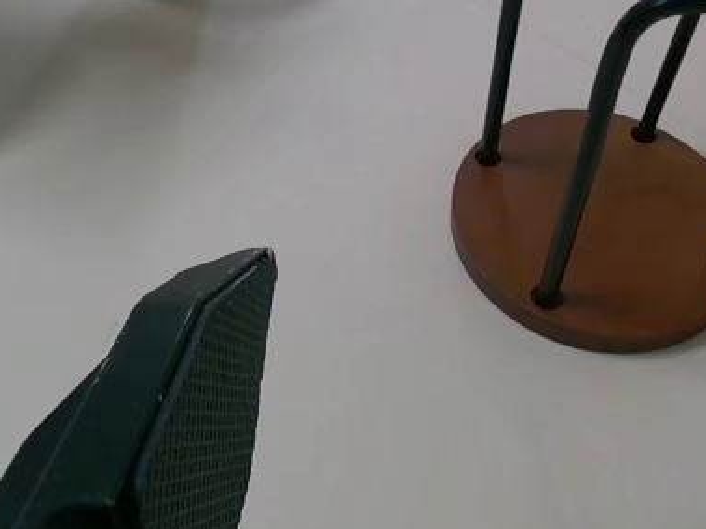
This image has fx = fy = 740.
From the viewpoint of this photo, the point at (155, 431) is 6.5cm away.
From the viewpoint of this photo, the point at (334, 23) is 33.6cm away.
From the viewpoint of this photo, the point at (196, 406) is 7.3cm away.
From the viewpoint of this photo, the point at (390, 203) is 26.5cm away.
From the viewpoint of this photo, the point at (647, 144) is 27.1cm away.
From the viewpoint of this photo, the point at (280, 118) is 29.5cm away.
